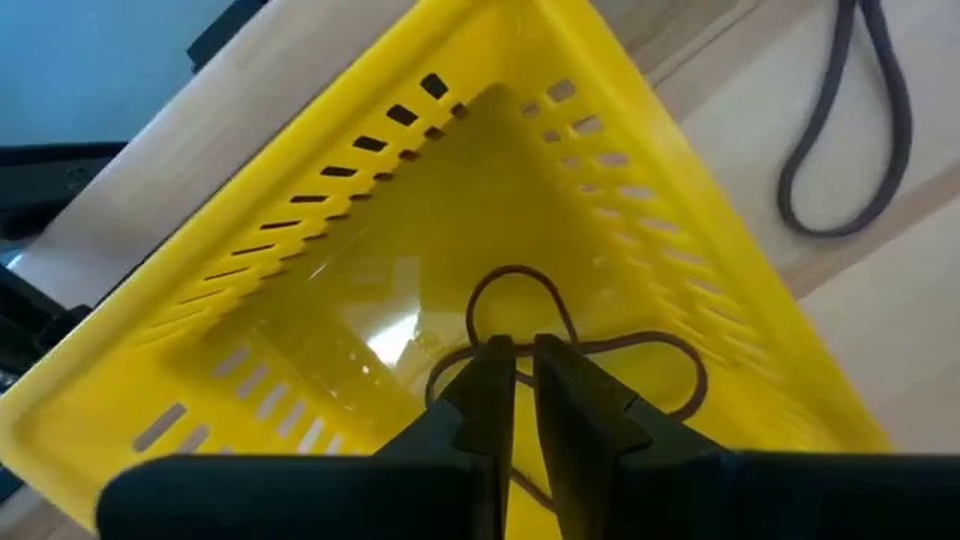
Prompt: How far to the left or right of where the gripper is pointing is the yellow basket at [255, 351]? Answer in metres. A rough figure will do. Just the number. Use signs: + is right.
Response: -0.07

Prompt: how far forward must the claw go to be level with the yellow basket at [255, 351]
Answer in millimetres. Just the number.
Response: 16

